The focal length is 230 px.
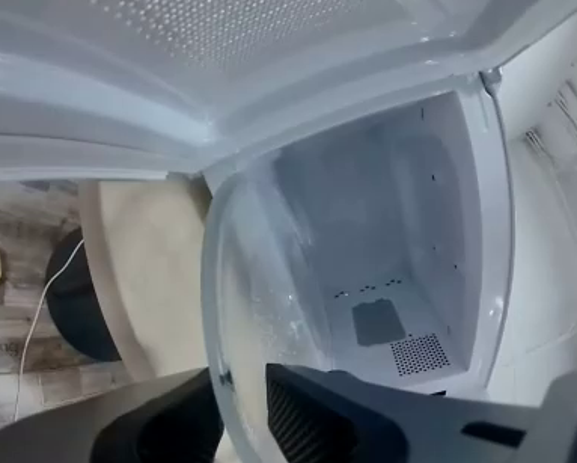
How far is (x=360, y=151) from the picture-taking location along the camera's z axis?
400mm

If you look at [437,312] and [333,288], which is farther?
[333,288]

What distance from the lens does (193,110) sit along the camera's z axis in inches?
3.97

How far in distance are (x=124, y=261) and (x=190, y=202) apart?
89 millimetres

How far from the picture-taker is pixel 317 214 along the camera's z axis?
0.447m

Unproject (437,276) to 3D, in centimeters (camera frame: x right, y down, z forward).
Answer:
(23.2, 6.4, 32.9)

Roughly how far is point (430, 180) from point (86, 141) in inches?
13.47

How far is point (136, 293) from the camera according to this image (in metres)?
0.108

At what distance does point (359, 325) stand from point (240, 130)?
34.2 centimetres

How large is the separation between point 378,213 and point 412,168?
0.411 ft

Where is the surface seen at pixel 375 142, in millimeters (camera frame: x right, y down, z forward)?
(154, -154, 387)

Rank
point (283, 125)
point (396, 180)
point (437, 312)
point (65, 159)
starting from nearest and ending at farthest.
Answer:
point (65, 159)
point (283, 125)
point (437, 312)
point (396, 180)

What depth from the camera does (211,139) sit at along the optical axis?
4.66 inches

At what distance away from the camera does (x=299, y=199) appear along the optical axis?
440 mm

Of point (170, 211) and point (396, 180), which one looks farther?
point (396, 180)

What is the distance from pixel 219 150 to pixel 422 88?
0.457 ft

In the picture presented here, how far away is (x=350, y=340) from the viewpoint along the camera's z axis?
1.080 ft

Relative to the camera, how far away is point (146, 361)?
0.102 metres

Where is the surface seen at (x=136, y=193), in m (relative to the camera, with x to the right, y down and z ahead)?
(-0.096, -0.026, 0.125)

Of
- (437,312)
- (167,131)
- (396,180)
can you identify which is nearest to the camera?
(167,131)

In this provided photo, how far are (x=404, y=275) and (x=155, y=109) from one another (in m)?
0.472

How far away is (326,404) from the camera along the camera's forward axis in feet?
0.199
